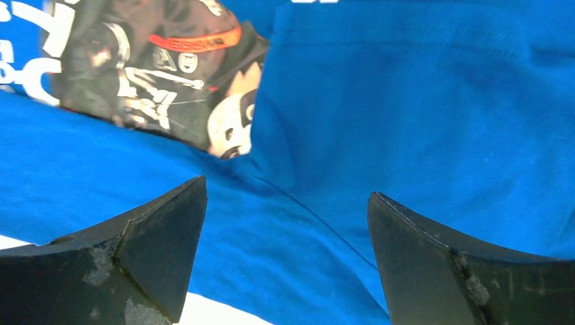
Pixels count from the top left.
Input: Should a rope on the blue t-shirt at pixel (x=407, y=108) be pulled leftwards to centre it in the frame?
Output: Yes.
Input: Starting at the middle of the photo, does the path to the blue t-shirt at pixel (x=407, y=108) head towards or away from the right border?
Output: Towards.
